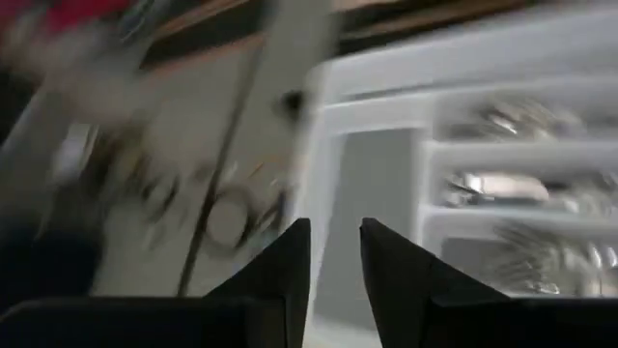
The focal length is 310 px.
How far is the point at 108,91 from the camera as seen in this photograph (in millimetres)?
2911

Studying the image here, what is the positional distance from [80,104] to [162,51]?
3.806ft

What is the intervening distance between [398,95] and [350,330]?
231 mm

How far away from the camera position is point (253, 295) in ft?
0.187

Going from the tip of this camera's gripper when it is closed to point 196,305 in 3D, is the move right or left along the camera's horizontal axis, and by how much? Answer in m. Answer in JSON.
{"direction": "left", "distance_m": 0.023}

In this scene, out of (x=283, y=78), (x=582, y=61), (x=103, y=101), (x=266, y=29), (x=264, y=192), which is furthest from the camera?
(x=103, y=101)

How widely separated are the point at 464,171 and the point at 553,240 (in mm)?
83

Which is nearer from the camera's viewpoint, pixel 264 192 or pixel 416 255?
pixel 416 255

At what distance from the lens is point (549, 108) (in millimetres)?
254

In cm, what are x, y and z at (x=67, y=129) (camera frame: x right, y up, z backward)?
(-202.0, 39.6, -255.8)

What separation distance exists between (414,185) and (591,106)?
152 mm

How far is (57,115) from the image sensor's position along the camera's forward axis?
8.320 ft

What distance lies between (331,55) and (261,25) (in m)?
1.933

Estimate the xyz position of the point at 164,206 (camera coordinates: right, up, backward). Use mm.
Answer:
(-889, -178, -1889)

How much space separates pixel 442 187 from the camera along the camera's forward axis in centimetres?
27.6

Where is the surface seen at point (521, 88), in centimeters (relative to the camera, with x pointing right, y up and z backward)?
(18.0, 7.6, -26.4)

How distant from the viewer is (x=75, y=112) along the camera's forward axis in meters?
3.083

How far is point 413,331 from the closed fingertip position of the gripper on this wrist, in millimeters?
48

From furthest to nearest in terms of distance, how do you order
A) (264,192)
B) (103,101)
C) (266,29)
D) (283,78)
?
1. (103,101)
2. (266,29)
3. (283,78)
4. (264,192)

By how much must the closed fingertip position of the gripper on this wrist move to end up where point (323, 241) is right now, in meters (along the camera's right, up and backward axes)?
(0.003, -0.048, -0.219)

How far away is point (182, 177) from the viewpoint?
6.266ft

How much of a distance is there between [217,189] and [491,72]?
5.213 ft

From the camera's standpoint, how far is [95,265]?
1.968 meters

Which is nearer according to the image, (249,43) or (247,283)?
(247,283)

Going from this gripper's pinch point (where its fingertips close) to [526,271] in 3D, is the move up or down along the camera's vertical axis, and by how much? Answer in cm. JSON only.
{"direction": "down", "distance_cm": 5.0}

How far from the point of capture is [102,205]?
2.236 m

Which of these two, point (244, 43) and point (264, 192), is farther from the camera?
point (244, 43)
